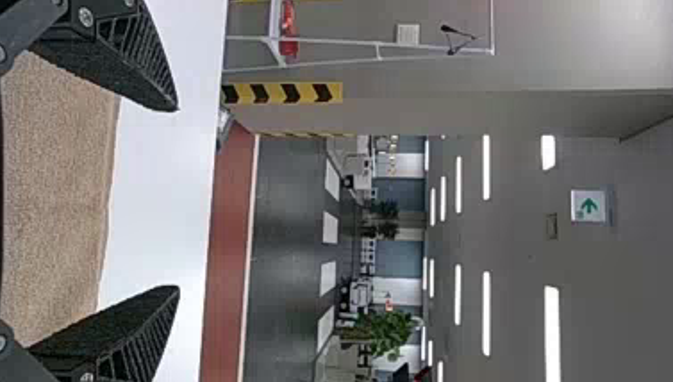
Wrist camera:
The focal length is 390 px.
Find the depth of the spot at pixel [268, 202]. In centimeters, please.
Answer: about 362.6 cm
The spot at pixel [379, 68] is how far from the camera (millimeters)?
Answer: about 2198 mm
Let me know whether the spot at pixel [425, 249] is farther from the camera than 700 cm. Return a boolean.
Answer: true
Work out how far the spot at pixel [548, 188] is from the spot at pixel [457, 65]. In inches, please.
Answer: about 95.1 in
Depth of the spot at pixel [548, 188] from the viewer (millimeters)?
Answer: about 3939 mm
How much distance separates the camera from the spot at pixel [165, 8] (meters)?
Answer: about 0.452 m
